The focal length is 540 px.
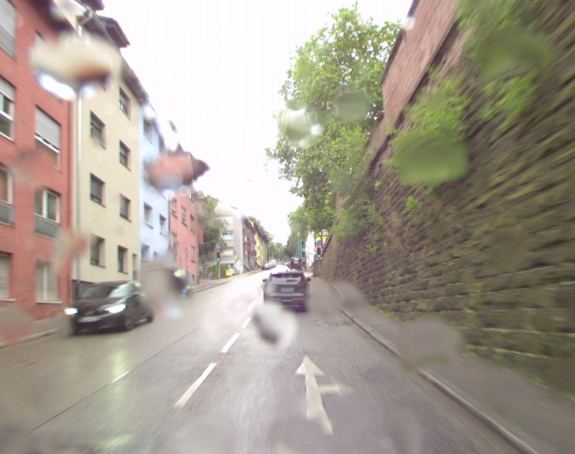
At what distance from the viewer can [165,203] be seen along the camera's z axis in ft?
125

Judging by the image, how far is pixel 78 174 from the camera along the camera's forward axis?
22.3 metres

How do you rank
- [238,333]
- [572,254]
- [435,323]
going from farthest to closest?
1. [238,333]
2. [435,323]
3. [572,254]

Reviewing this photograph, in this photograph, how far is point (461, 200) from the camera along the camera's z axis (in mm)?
11275

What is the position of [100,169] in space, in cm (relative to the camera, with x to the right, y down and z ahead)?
(-874, -259, 2522)

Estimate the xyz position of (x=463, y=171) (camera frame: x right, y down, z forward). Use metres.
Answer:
(3.71, -1.13, 11.54)

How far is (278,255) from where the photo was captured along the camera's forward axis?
1979 centimetres

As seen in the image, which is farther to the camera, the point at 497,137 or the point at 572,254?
the point at 497,137

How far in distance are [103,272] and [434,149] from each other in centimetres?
1753

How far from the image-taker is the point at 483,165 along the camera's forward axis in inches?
410

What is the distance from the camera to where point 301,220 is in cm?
6384

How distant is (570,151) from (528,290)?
74.4 inches

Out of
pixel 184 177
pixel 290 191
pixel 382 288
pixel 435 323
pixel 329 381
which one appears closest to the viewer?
pixel 329 381

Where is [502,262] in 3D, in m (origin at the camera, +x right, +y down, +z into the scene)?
(3.41, 0.58, 8.53)

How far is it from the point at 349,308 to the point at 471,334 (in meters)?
10.9

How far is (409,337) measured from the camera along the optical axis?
1152cm

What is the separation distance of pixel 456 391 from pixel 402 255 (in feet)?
33.1

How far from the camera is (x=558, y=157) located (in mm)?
7330

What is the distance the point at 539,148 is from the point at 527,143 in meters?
0.58

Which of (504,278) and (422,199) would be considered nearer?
(504,278)

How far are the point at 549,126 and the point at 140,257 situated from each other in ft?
86.1

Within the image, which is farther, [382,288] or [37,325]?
[382,288]

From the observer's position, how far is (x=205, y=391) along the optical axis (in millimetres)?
6842
